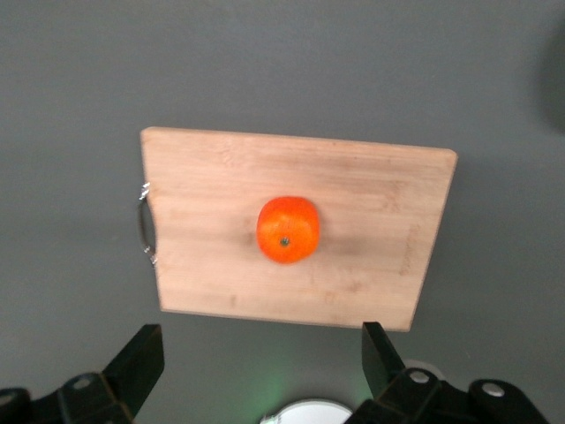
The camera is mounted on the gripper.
Give the depth of the spot at pixel x=289, y=95 relative to the camera. 0.35 meters
Quick one: the spot at pixel x=464, y=389 or the spot at pixel x=287, y=187, which is farther out from the camera? the spot at pixel x=464, y=389
Checking: how far is the spot at pixel x=516, y=35 from my camera right now? 0.32 meters
How much larger is the depth of the orange at x=287, y=230 than that of the spot at pixel x=144, y=355? 0.21 meters
What's the spatial distance between the spot at pixel x=516, y=35 and the orange at x=287, y=230? 0.28 meters
